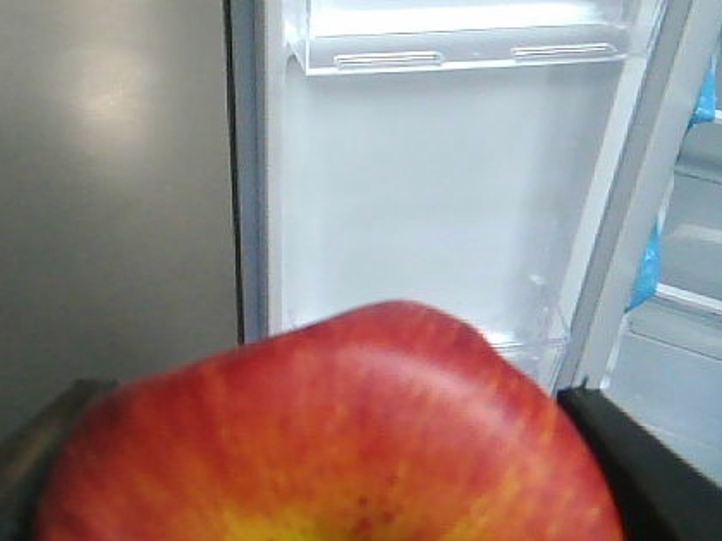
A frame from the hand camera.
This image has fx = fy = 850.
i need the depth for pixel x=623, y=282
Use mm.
Maybe 932 mm.
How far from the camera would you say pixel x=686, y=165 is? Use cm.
132.3 cm from the camera.
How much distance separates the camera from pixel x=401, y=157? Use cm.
About 74.8 cm from the camera.
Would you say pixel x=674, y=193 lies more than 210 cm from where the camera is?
nope
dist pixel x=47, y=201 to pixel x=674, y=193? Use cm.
I'd say 158.4 cm.
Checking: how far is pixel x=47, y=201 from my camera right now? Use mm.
Around 2215 mm.
